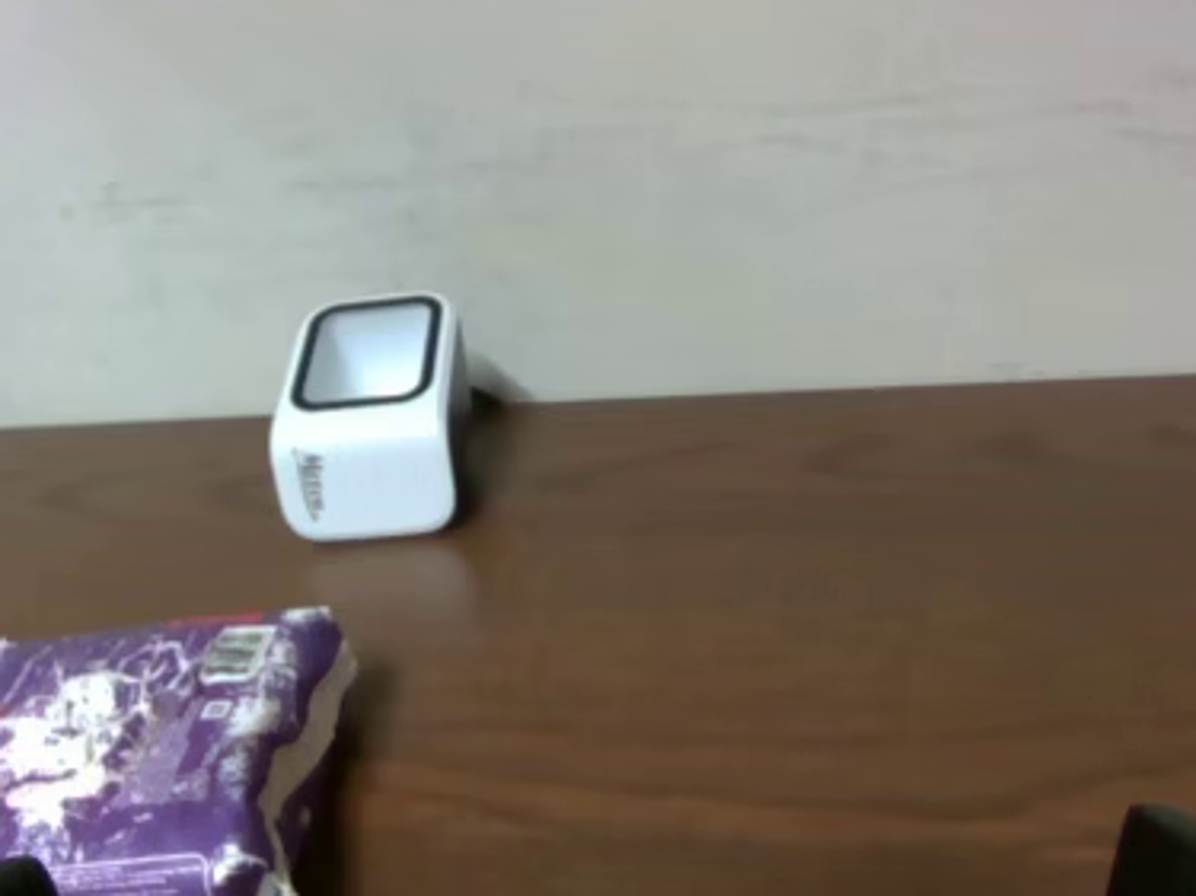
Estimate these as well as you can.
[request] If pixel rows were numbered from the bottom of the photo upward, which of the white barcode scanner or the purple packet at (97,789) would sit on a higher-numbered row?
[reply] the white barcode scanner
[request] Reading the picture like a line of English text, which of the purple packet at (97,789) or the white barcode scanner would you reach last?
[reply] the white barcode scanner
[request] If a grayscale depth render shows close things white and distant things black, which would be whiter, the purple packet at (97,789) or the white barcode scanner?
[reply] the purple packet
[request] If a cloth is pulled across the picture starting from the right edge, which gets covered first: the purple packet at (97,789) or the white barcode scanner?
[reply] the white barcode scanner
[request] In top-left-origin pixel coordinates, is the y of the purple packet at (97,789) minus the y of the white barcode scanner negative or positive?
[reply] positive
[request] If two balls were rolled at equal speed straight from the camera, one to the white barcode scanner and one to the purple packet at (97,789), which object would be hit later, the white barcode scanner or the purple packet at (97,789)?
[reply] the white barcode scanner
